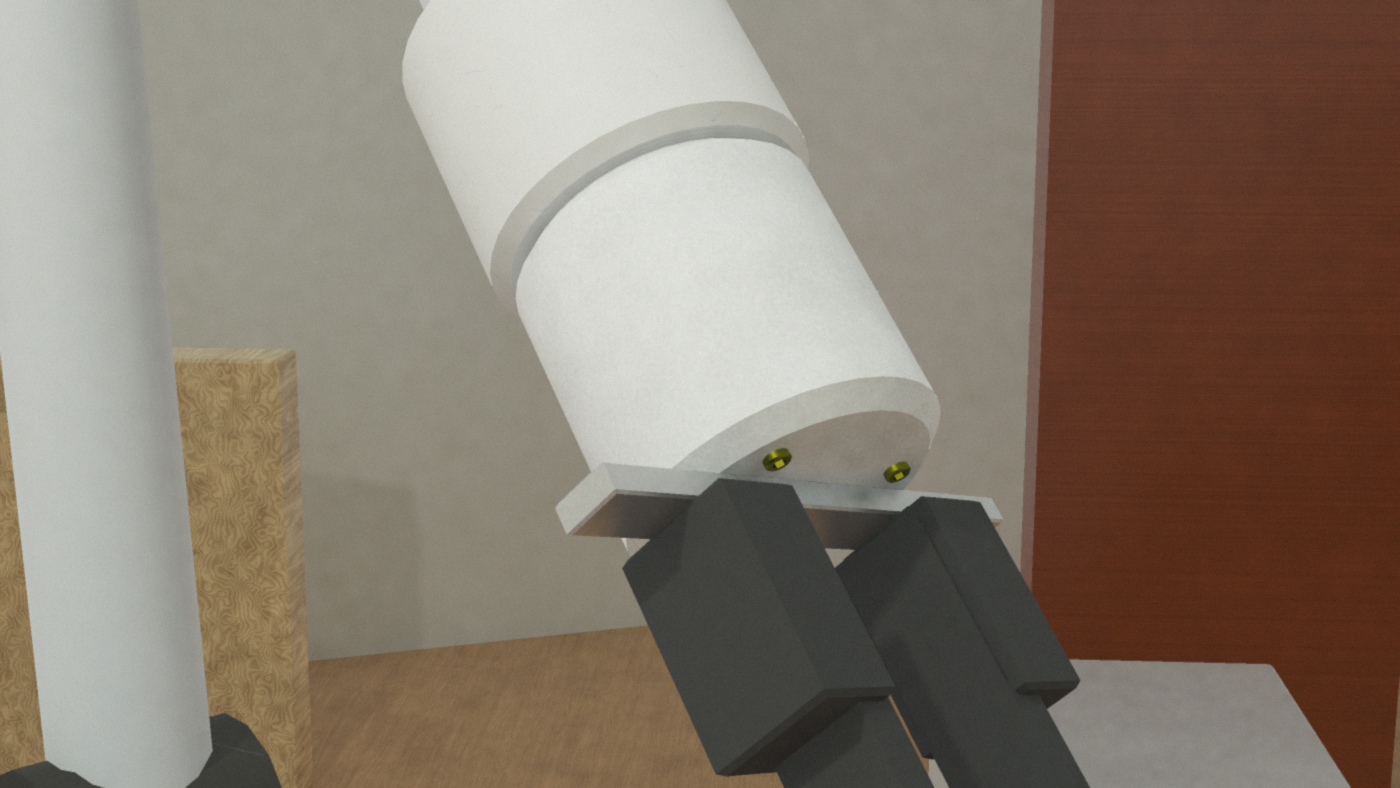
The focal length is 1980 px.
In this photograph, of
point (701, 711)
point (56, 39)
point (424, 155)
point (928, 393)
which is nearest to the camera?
point (701, 711)

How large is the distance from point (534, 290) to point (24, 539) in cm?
23.8

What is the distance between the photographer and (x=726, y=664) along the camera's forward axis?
12.17 inches

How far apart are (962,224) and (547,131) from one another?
305.2 centimetres

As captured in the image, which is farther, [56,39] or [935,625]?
[56,39]

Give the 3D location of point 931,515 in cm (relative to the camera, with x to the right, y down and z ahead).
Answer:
(4.1, 2.2, 35.3)

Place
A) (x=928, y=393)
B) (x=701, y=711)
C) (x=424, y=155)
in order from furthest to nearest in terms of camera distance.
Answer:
(x=424, y=155)
(x=928, y=393)
(x=701, y=711)

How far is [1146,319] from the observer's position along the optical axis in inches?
96.85

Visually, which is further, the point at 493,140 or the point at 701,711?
the point at 493,140

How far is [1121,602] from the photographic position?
2537 mm

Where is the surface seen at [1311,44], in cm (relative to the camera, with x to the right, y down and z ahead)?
(73.4, -42.0, 237.9)

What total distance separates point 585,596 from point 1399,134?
4.929 feet

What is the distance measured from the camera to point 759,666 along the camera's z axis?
30.5 centimetres

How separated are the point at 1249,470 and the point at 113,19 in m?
2.16

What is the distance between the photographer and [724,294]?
0.34 meters

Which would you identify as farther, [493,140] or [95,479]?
[95,479]

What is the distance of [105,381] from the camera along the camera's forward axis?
1.703ft

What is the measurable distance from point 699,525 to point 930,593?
0.183 ft

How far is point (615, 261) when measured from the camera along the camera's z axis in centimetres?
34.4

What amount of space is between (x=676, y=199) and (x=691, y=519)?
0.06 m

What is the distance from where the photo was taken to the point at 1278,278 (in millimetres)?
2439

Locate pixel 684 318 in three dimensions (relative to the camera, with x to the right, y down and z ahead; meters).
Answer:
(-0.003, -0.013, 0.335)

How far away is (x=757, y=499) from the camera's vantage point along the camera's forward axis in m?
0.32
